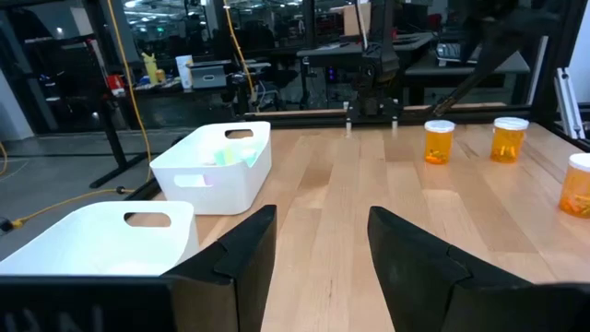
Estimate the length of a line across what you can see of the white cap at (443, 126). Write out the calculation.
Real size ~ 4.5 cm
Opposite edges: (425, 126), (454, 126)
Apparent size = 454 - 425 = 29 px
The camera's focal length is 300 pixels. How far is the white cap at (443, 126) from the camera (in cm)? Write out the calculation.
Depth = focal length * real size / apparent size = 300 * 4.5 / 29 = 46.6 cm
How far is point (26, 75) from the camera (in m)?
3.356
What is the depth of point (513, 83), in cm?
87.3
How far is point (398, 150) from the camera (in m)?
0.591
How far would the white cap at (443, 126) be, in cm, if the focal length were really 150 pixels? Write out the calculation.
Depth = focal length * real size / apparent size = 150 * 4.5 / 29 = 23.3 cm
